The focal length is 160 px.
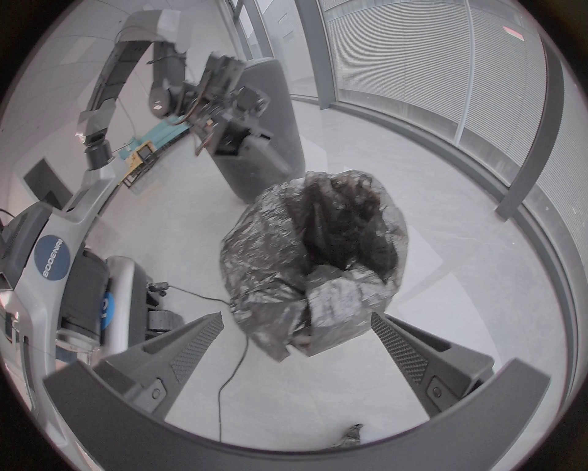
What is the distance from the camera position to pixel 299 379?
0.275 metres

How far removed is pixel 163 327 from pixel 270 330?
0.403 m

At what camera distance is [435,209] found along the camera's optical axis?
41.5cm

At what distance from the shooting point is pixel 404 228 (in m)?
0.160

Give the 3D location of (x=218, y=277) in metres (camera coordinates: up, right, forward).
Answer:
(-0.135, -0.245, 0.475)

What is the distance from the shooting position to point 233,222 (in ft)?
1.974

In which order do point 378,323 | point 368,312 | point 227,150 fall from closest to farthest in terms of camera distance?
point 378,323
point 368,312
point 227,150

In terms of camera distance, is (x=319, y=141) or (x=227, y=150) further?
(x=319, y=141)

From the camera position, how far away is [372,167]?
0.592 m

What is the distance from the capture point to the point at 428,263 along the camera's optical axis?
0.340m

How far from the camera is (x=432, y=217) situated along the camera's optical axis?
404mm

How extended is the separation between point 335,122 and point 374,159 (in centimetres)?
56.0

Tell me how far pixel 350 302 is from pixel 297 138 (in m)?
0.505

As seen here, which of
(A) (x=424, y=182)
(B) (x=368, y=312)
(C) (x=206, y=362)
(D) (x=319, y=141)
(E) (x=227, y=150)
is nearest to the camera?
(B) (x=368, y=312)

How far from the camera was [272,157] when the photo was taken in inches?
7.35

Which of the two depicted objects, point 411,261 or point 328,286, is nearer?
point 328,286

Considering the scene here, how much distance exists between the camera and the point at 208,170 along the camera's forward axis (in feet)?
3.220

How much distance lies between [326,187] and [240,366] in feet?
1.454

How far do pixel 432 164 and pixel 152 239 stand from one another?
146.7 cm

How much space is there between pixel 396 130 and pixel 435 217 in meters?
0.650

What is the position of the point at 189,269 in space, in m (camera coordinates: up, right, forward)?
(-0.126, -0.393, 0.523)

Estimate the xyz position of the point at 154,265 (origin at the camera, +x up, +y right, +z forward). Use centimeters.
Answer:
(-13.9, -65.5, 58.9)

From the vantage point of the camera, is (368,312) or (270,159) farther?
(270,159)
